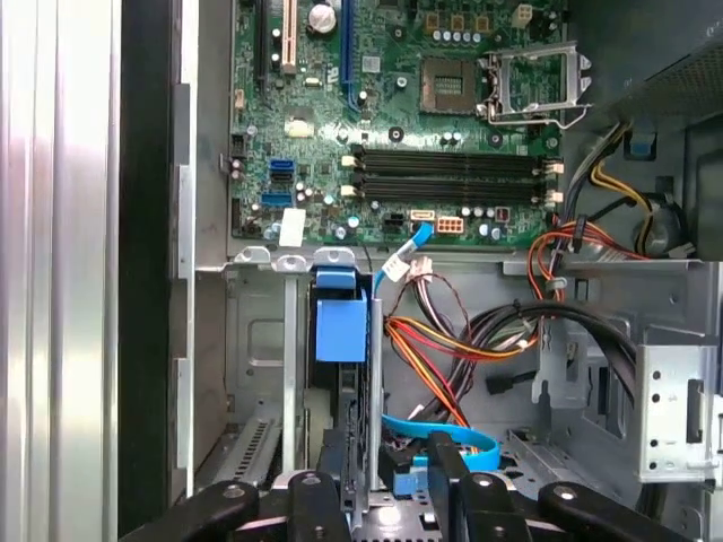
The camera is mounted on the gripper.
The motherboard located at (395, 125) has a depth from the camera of 33.1 centimeters.
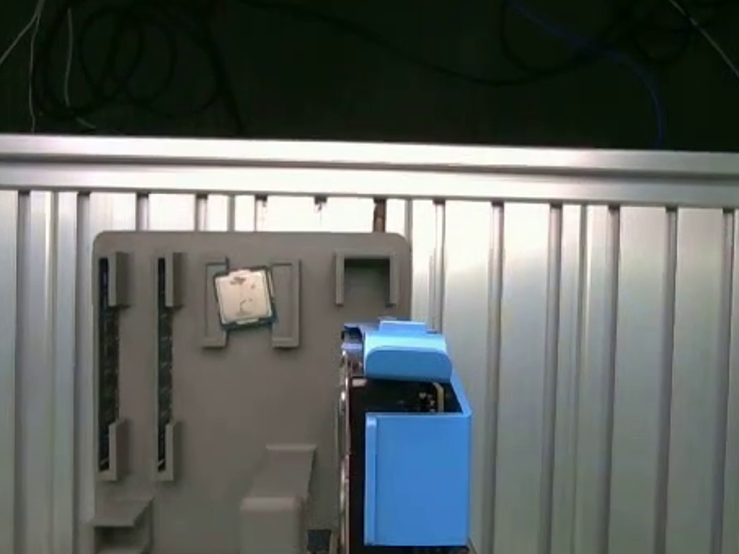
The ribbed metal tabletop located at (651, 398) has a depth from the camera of 44.1 centimeters.
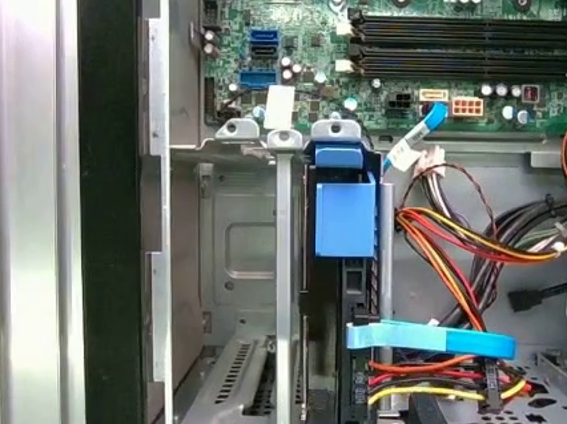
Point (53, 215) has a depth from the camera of 35.8 centimeters.
